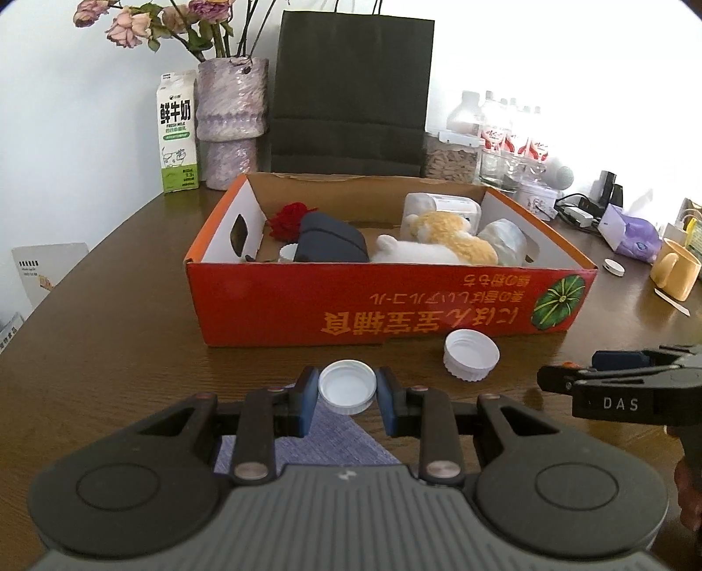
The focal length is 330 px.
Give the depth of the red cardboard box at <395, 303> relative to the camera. Around 21.4 cm.
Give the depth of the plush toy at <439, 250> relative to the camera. Around 25.7 cm.
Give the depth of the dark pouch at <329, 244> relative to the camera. Around 27.1 cm.
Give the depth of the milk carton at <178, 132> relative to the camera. Around 47.8 cm.
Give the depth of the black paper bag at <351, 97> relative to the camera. Around 46.1 cm.
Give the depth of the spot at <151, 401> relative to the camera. Around 17.8 cm.
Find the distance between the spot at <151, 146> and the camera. Around 56.8 cm.
